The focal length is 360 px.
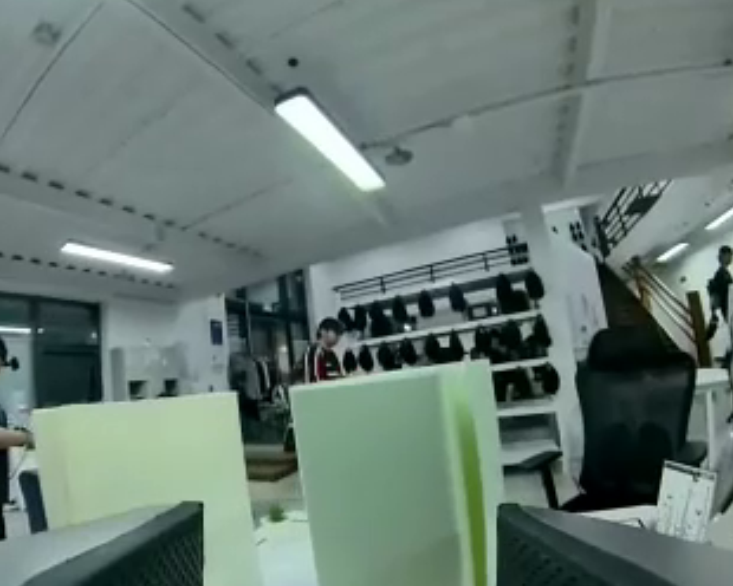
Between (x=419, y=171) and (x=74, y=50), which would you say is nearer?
(x=74, y=50)

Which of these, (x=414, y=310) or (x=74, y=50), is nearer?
(x=74, y=50)

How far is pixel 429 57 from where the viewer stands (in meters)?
2.018

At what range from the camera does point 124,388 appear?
3934 millimetres

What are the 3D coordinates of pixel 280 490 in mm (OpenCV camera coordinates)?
(-860, 1979, 3188)

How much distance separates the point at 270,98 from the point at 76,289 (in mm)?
3884

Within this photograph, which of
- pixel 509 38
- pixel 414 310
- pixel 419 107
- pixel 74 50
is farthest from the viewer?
pixel 414 310

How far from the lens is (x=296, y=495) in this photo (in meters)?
3.021

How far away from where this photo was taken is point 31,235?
2.840 meters

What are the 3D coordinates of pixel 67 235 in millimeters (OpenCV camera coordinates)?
(-3120, -683, 3057)

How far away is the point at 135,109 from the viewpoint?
1934 millimetres

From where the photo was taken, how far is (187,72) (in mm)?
1787

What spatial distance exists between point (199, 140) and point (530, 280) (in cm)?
288.6

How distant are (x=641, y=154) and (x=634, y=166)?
15.5 cm

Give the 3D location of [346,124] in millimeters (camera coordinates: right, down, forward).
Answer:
(-139, -1254, 2534)

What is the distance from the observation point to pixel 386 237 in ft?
14.007

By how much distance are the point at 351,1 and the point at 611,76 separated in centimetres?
178.4

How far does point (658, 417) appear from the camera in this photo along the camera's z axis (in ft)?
3.689

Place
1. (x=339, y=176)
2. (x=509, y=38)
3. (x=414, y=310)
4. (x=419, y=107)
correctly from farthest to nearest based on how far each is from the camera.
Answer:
(x=414, y=310)
(x=339, y=176)
(x=419, y=107)
(x=509, y=38)

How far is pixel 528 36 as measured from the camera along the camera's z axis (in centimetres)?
186.3

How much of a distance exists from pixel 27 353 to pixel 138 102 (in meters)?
3.662

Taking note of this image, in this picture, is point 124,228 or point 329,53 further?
point 124,228

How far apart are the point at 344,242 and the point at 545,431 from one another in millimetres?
3180
